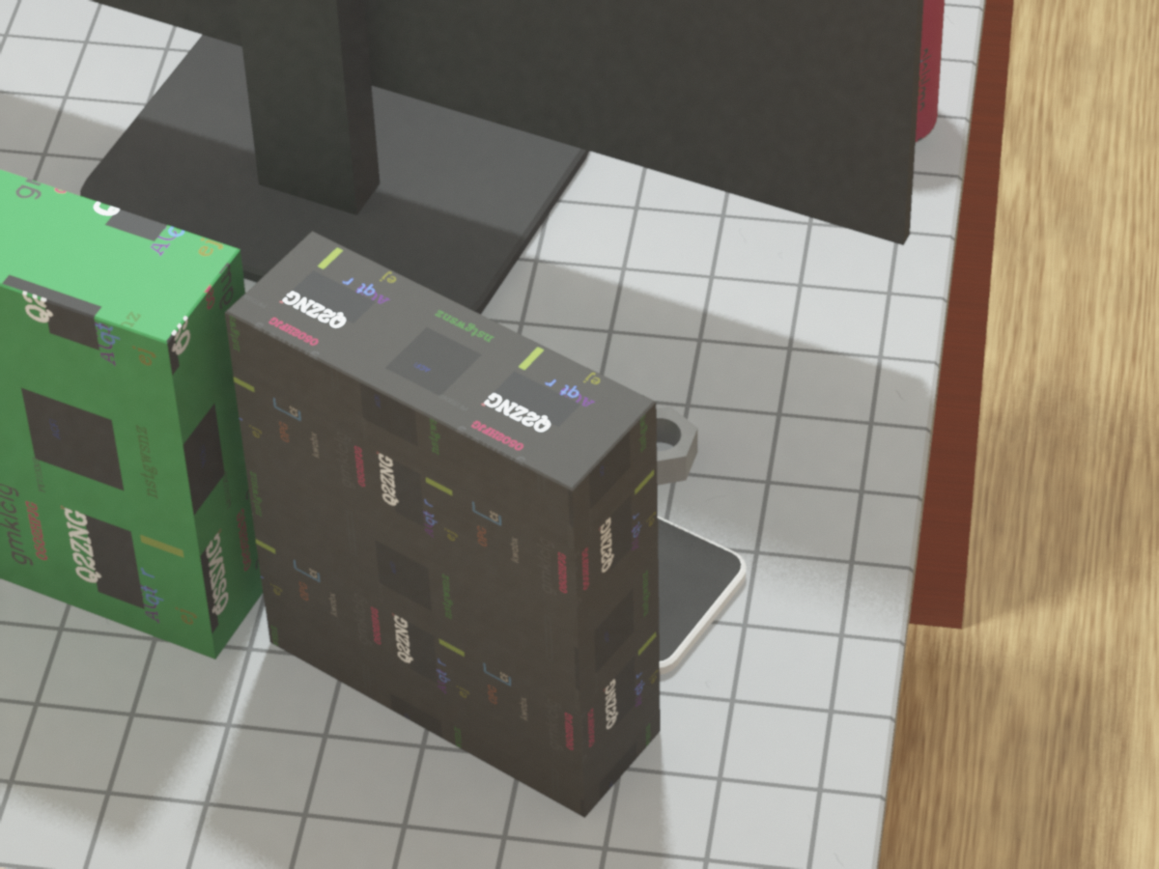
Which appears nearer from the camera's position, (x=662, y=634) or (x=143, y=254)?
(x=143, y=254)

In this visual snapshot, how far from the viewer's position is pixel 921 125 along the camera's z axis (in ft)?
5.985

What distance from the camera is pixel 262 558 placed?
5.187ft

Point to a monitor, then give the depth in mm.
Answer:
[528,67], 1710 mm

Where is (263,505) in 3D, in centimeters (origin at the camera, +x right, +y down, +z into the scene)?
(-13.4, 3.0, 155.1)

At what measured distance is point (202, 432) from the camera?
153.0 cm

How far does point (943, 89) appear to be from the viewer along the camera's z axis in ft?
6.116

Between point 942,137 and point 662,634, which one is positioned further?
point 942,137

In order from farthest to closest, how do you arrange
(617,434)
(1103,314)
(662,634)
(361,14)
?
(1103,314) → (361,14) → (662,634) → (617,434)

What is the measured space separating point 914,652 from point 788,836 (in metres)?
1.125

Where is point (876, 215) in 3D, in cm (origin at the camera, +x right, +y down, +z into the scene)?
(13.6, -10.1, 167.7)

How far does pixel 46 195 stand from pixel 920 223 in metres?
0.474

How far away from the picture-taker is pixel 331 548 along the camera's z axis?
1.540 metres

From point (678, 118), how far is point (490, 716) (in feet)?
1.025

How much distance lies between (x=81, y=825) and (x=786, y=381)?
1.318 ft

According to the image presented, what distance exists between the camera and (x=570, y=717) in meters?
1.510

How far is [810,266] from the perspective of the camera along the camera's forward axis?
1779 millimetres

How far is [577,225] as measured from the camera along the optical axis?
1803 millimetres
